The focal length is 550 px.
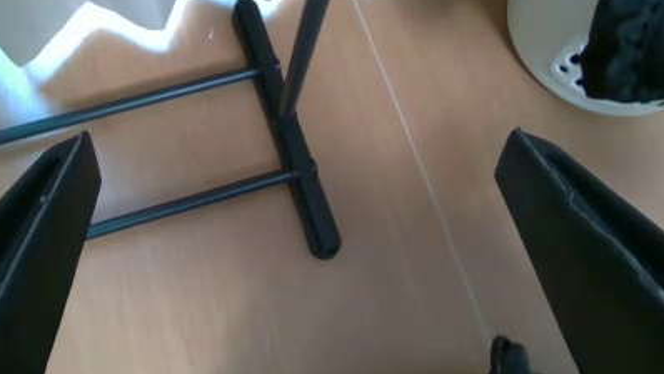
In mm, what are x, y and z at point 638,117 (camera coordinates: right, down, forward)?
(476, -110, 921)

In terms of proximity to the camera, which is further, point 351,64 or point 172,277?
point 351,64

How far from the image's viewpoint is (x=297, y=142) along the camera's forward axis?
2.504ft

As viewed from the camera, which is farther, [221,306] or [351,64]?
[351,64]

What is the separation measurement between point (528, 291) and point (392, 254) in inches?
7.67

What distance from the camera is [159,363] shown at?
2.236 feet

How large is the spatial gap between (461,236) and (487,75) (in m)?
0.265

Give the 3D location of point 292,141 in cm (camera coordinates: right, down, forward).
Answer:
(-5.6, -6.5, 76.3)

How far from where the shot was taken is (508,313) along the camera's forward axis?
0.792 metres

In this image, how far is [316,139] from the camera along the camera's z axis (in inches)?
31.66

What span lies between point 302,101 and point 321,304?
0.297 m

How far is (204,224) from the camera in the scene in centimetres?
73.8

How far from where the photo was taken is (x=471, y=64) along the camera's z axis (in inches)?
35.07

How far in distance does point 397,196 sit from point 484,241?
5.41 inches

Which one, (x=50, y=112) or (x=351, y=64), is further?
(x=351, y=64)

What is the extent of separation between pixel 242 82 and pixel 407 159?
0.881 ft

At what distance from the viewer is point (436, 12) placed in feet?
2.969

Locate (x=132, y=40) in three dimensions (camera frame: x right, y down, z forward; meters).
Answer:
(-0.300, -0.220, 0.789)

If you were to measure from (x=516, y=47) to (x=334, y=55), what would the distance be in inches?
11.43

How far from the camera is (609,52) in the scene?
581 mm

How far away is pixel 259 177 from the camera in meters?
0.753
